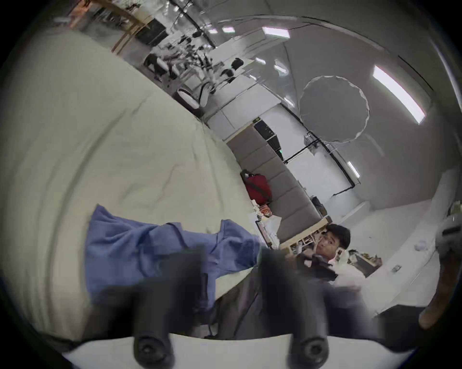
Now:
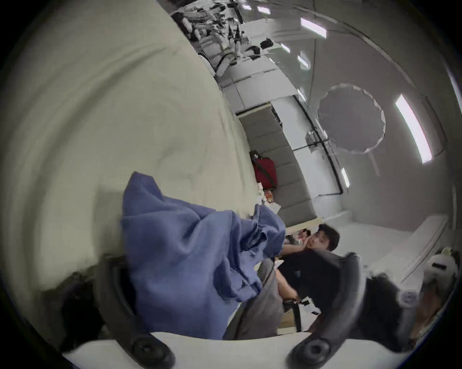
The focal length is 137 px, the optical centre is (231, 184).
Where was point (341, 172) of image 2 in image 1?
[347, 165]
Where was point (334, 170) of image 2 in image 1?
[340, 166]
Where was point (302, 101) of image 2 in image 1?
[291, 107]
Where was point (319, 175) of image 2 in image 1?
[327, 175]
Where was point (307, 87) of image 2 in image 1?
[292, 92]
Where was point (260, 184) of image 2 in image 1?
[253, 200]
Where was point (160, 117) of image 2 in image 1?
[123, 171]
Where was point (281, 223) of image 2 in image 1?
[246, 232]
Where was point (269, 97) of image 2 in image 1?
[255, 113]
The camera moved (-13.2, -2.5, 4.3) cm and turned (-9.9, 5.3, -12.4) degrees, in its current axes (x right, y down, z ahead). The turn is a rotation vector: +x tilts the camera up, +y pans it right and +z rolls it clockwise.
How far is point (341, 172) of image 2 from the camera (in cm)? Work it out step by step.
Match in image 1: (347, 165)
Lens distortion: too large to triangulate
Depth ≈ 522.9 cm
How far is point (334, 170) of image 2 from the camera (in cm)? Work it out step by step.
Match in image 1: (340, 166)
Lens distortion: too large to triangulate
Depth ≈ 538.8 cm
